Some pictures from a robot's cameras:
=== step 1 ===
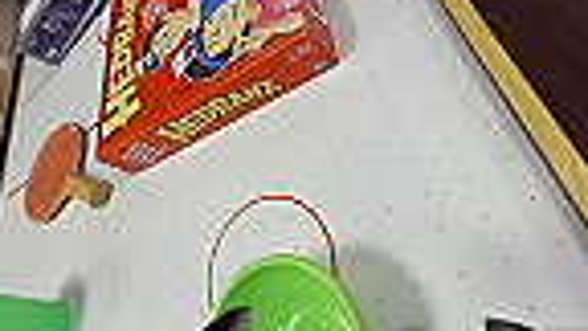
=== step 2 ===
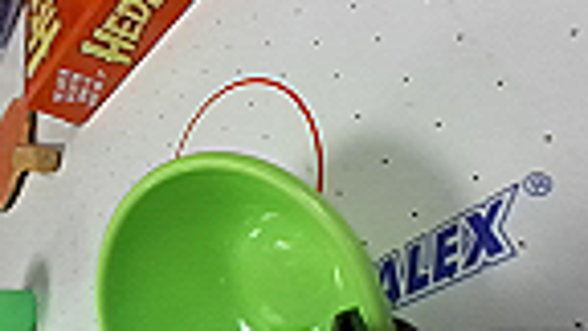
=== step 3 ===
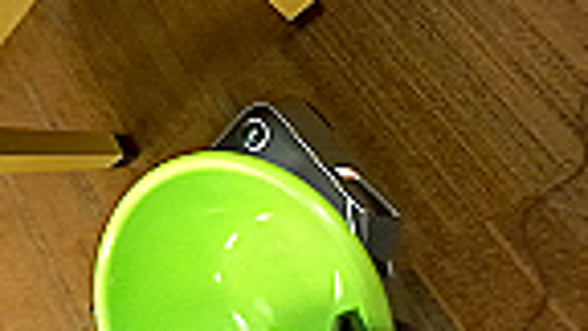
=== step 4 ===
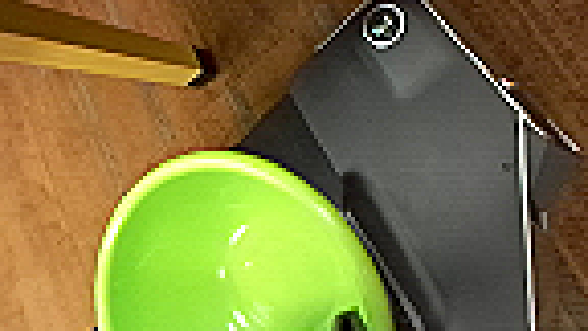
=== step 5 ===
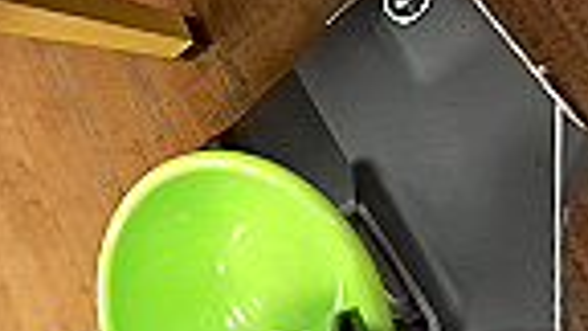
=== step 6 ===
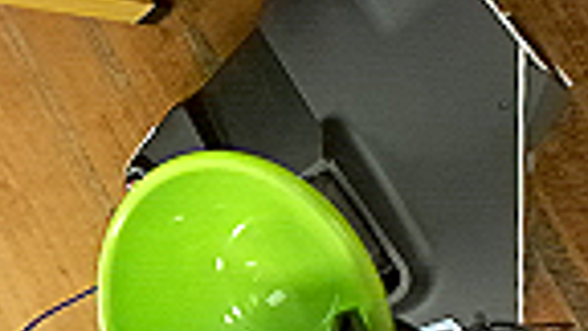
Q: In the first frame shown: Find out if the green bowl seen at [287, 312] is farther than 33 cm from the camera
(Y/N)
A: N
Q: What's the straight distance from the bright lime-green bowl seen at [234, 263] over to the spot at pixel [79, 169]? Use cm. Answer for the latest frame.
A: 125.2 cm
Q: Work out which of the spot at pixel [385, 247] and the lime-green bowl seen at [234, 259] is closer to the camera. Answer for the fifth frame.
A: The lime-green bowl seen at [234, 259], by the look of it.
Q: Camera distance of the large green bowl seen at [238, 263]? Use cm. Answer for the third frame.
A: Close to 18.2 cm.
